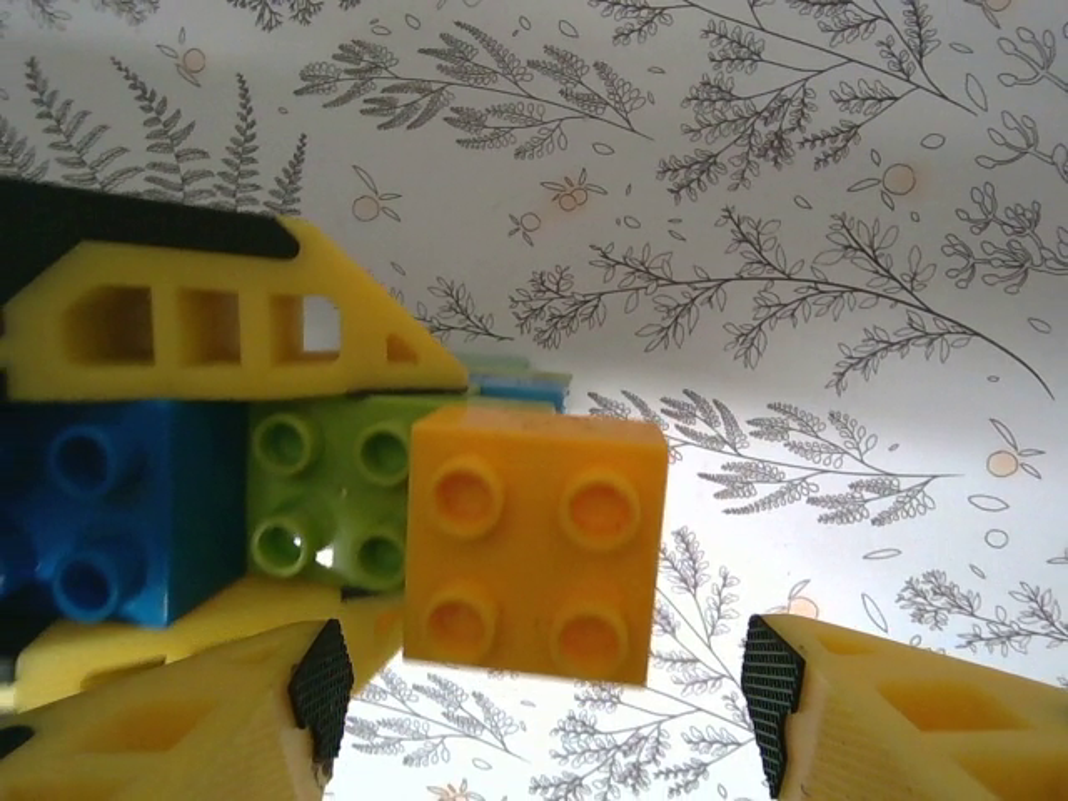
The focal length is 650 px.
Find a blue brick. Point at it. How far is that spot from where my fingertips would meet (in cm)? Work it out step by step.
Where the fingertips would meet: pixel (547, 648), depth ≈ 9.3 cm
Blue brick: pixel (120, 493), depth ≈ 8.7 cm
Ahead = object depth - fingertip depth = 8.7 - 9.3 = -0.6 cm
Right of the fingertips ≈ -5.7 cm
Down from the fingertips ≈ -2.3 cm
Distance = √(ahead² + right² + down²) = √((-0.6)² + (-5.7)² + (-2.3)²) = 6.2 cm
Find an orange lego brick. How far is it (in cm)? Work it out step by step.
Pixel: (536, 509)
Edges: (517, 669), (543, 415)
Size in the image = √((543 - 517)² + (669 - 415)²) = 255 px
Physical size ≈ 3.2 cm
Distance = focal length · physical size / size in the image = 650 · 3.2 / 255 = 8.2 cm
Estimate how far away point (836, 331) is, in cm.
19.4
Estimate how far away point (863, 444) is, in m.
0.196
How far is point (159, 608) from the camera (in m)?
0.088
